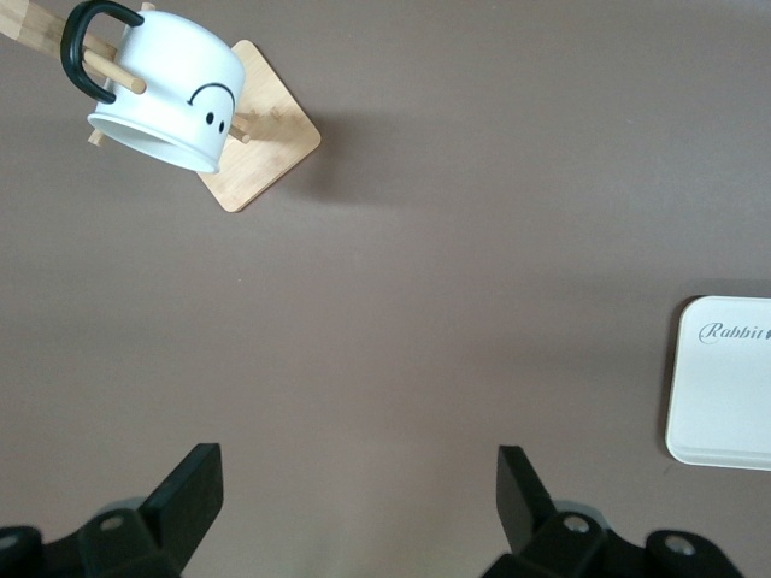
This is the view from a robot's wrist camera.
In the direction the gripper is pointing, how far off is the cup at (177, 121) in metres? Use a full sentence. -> The fingertips would draw even with the cup after a forward move of 0.176 m.
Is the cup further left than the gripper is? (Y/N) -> Y
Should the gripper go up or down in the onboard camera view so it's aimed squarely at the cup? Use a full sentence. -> In image space, the end effector points at the cup after moving up.
